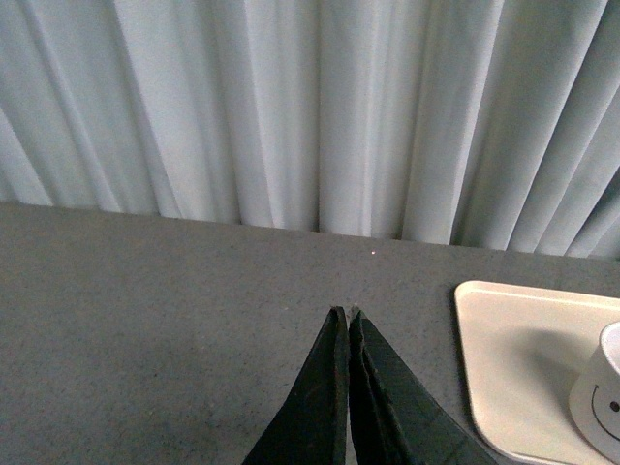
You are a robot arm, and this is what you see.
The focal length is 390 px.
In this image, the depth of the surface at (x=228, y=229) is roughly 64.3cm.
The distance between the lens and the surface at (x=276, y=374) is 39.0cm.
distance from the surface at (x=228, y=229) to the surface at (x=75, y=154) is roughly 27.9cm
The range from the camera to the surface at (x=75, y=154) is 63.1cm.
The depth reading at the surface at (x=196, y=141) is 58.3cm.
